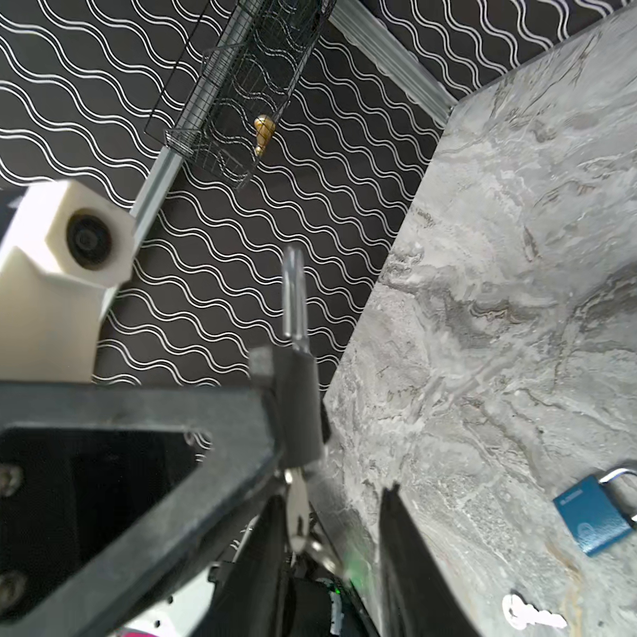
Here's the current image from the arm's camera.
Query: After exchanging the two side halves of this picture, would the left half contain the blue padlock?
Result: yes
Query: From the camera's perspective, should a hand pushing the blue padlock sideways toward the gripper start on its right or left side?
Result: right
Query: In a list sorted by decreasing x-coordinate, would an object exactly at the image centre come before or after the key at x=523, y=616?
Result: after
